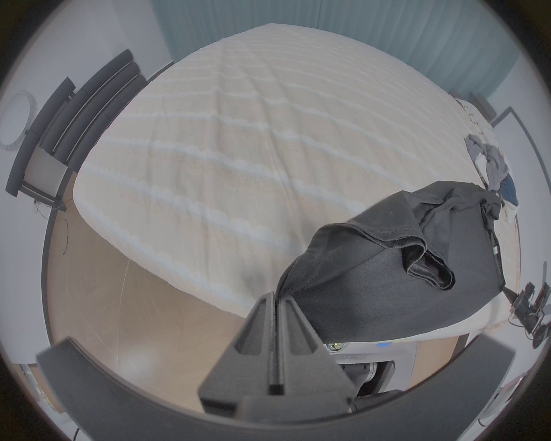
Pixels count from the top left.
What distance separates pixel (266, 286) from the camera? No need to be exact. Spell it out.

Fifteen centimetres.

What's the distance between pixel (223, 125) and pixel (392, 186)? No need to be exact. Spell it out.

Twenty-seven centimetres.

Estimate how far from the lens pixel (223, 125) is. No need to be exact. Spell it out.

Twenty centimetres.

For this image, determine the depth of pixel (305, 179). No need to be exact. Spell it out.

Eighteen centimetres.

Distance, pixel (305, 179) to pixel (390, 189)? No need to be exact. Spell it out.

Thirteen centimetres.

Report the depth value at pixel (390, 189). No need to be exact. Spell it out.

Eighteen centimetres.

From the camera, how far is pixel (192, 99)? No need to be exact. Spell it out.

Twenty-two centimetres.

Please estimate how far pixel (155, 131) lies from pixel (266, 286). No need to be exact. Spell it out.

Thirty-two centimetres.

